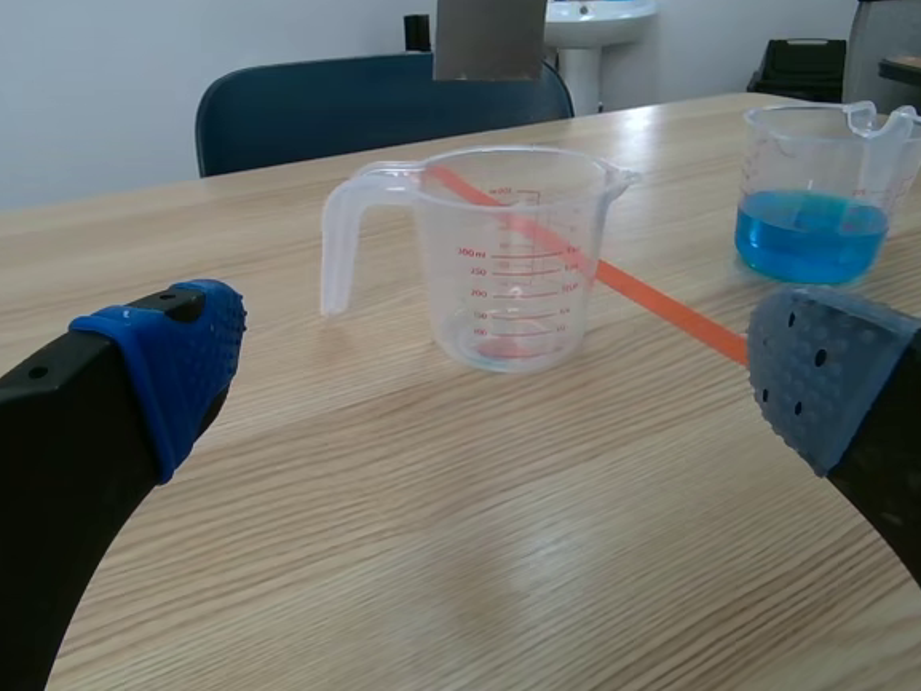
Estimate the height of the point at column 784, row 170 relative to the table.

6.9 cm

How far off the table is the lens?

17.1 cm

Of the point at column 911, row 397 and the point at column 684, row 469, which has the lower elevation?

The point at column 684, row 469

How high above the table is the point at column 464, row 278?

5.4 cm

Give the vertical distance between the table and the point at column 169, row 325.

12.7 cm

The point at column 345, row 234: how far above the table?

5.7 cm

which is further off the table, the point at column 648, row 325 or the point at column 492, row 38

The point at column 492, row 38

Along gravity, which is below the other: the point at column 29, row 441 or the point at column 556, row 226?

The point at column 556, row 226

